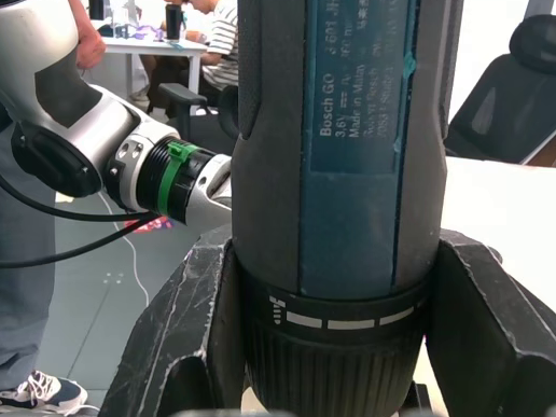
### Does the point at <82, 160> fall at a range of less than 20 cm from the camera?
No.

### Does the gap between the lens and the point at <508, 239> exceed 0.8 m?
No.

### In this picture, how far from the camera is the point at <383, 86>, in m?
~0.059 m.

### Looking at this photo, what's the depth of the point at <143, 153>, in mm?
~281 mm.

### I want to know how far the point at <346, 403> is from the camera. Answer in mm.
~80 mm.

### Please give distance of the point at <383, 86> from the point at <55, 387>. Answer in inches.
~45.5 in.

